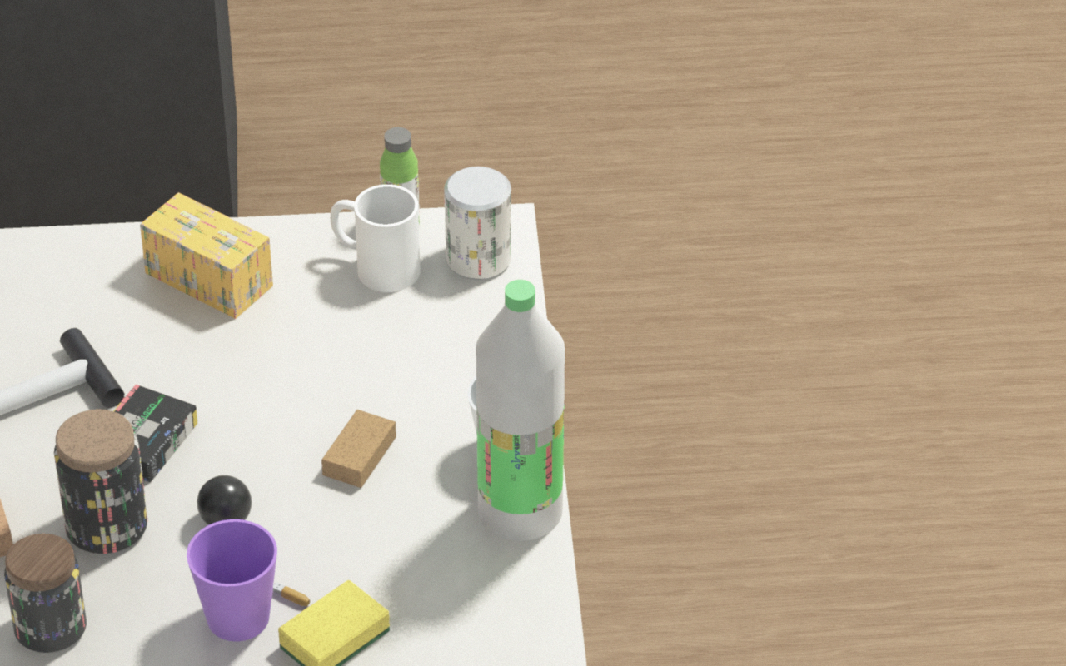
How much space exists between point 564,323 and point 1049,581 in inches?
34.24

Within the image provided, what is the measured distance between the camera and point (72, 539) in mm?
3158

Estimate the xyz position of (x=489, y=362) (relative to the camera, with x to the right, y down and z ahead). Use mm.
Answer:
(-43, 29, 3021)

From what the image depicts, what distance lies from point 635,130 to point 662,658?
45.16 inches

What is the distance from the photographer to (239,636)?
306.6cm

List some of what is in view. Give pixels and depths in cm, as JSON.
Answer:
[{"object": "jar", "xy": [45, 593], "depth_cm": 300.0}, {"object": "hammer", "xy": [67, 377], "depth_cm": 331.7}]

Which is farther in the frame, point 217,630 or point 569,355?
point 569,355

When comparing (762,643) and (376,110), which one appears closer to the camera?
(762,643)

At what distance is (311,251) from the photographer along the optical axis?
3.497 m

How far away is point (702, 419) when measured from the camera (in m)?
4.610

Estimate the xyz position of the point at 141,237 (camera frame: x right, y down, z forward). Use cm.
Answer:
(-43.6, -10.6, 343.2)

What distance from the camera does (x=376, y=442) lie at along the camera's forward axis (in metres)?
3.241

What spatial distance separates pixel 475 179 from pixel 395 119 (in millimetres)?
1720

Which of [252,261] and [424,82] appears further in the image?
[424,82]

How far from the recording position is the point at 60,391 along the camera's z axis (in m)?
3.324

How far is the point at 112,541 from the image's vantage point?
314.1 centimetres

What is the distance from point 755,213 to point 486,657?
78.84 inches

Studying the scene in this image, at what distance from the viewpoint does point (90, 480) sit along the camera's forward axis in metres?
3.077
